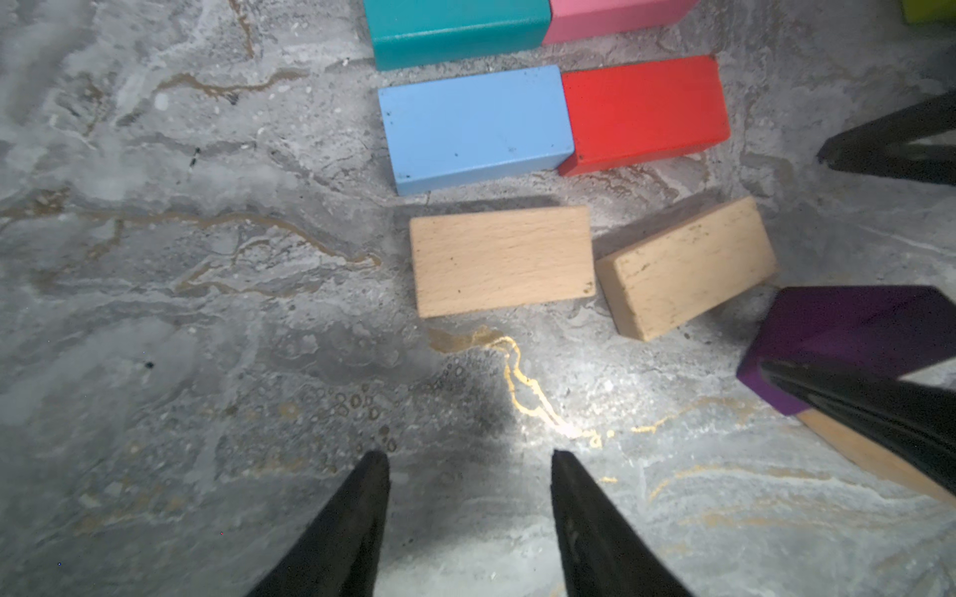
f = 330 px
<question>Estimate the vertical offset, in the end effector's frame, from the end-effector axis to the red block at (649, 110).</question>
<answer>86 millimetres up</answer>
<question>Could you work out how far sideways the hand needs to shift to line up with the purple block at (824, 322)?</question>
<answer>124 millimetres to the right</answer>
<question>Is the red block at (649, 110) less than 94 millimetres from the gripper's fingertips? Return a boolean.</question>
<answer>False</answer>
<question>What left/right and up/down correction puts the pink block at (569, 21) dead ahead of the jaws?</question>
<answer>34 millimetres to the right and 111 millimetres up</answer>
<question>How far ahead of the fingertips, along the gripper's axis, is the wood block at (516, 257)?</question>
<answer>Approx. 36 millimetres</answer>
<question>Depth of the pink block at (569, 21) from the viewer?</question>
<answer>Approx. 115 millimetres</answer>
